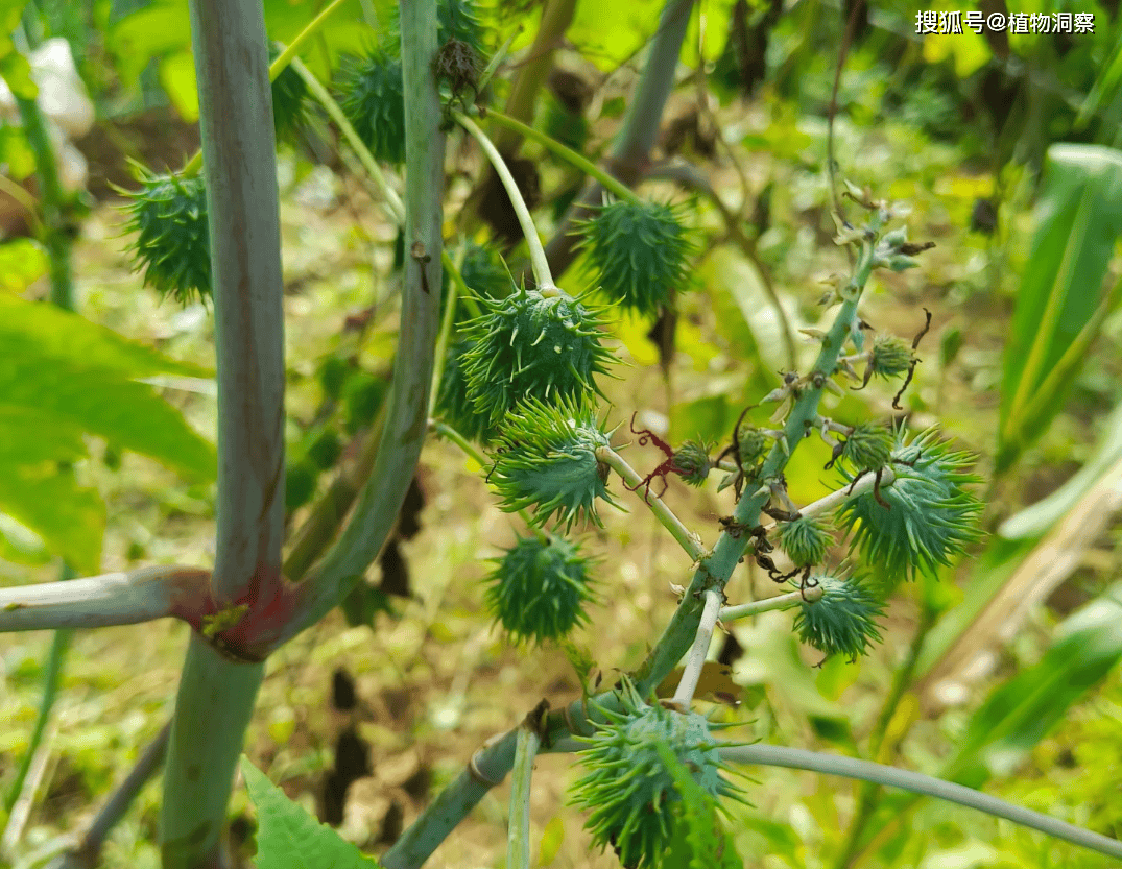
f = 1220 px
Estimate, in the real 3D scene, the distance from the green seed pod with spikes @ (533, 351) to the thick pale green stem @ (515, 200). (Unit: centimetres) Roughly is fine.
Estimated: 3 cm.

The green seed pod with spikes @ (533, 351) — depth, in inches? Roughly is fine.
The depth is 8 in.

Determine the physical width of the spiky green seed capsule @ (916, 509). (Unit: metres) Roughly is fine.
Maybe 0.02 m.

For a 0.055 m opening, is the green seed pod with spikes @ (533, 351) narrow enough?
Yes.

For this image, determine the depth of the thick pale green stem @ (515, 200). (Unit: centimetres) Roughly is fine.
Close to 22 cm.

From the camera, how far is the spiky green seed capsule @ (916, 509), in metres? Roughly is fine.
About 0.20 m.

